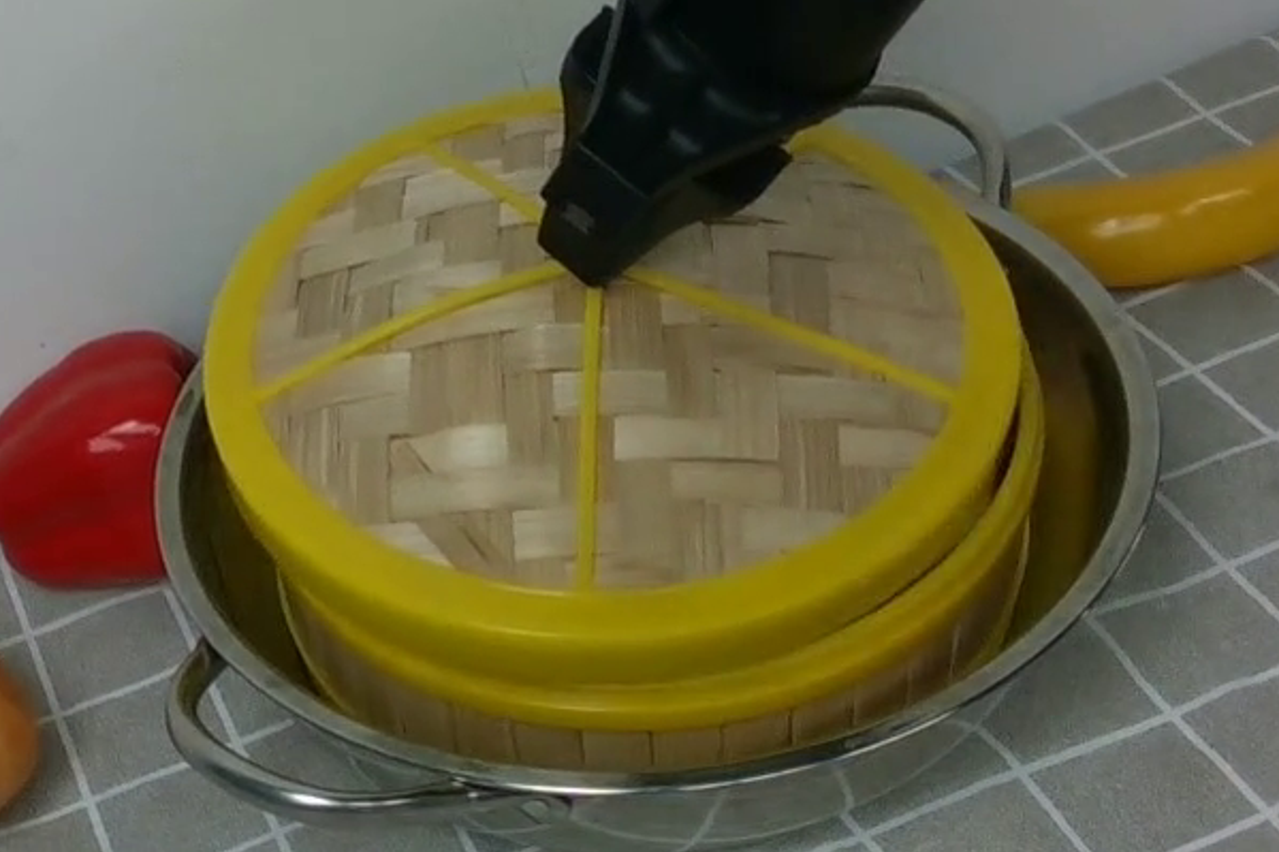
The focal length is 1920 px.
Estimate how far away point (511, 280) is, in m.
0.522
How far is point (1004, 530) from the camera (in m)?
0.492
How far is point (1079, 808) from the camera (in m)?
0.518
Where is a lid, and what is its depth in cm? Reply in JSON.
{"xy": [616, 481], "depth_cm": 48.4}
